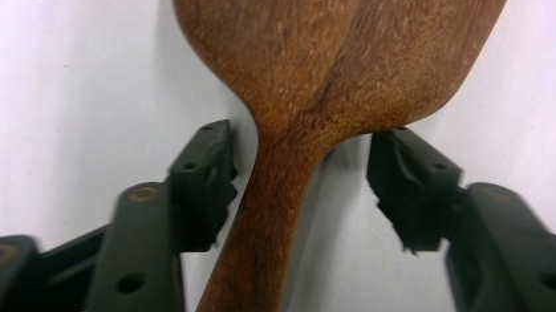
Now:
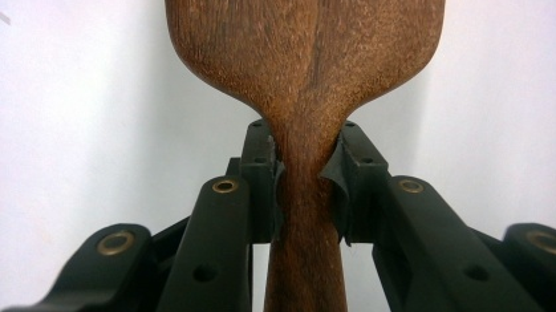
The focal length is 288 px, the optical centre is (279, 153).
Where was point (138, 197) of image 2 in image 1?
[110, 179]
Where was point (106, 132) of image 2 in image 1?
[41, 77]
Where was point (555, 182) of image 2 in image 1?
out of view
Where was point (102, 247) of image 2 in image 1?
on the gripper
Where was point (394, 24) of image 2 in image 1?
moved
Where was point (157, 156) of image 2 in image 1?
[132, 116]
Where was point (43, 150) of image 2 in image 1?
out of view
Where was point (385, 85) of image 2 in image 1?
moved
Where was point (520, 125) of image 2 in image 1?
out of view
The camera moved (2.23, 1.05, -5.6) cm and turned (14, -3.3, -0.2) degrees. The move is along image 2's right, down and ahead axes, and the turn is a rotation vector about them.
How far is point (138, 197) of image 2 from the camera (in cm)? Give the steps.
Match in image 1: (110, 179)
Lens distortion: small
With the camera's turn undone = (110, 179) rotated by (-14, 3.3, 0.2) degrees = (123, 250)
Parallax in y = 250 - 197 = 53 px
Pixels from centre = 250 - 153 = 97 px
Depth = (focal length × move down - pixels from centre × move ahead) / parallax = (288 × 1.05 - 97 × (-5.6)) / 53 = (302.4 - (-543.2)) / 53 = 845.6 / 53 = 16.0 cm
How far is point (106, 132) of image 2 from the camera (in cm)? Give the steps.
Match in image 1: (41, 77)
Lens distortion: small
With the camera's turn undone = (41, 77) rotated by (-14, 3.3, 0.2) degrees = (75, 150)
Parallax in x = 75 - 106 = -31 px
Pixels from centre = 75 - 279 = -204 px
Depth = (focal length × move right - pixels from centre × move ahead) / parallax = (288 × 2.23 - (-204) × (-5.6)) / (-31) = (642.24 - 1142.4) / (-31) = -500.16 / (-31) = 16.1 cm
